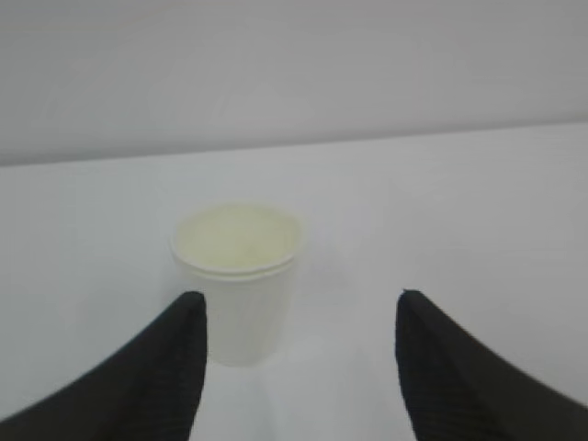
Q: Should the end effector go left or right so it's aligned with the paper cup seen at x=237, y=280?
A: left
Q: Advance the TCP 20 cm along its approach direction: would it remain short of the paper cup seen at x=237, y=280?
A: No.
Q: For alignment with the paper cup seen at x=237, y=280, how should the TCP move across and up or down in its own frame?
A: Left by 3.2 cm, then down by 4.7 cm.
